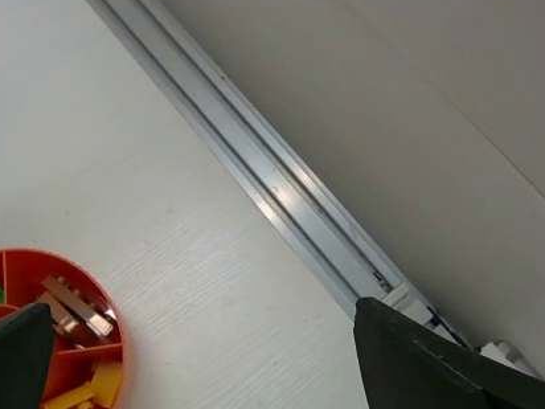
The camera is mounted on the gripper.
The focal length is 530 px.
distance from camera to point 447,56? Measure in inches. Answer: ~13.7 in
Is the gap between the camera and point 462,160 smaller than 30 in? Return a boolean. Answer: True
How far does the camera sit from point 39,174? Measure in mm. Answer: ~456 mm
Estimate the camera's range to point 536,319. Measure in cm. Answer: ~41.1 cm
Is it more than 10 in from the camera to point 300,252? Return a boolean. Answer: True
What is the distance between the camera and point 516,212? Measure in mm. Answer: ~373 mm
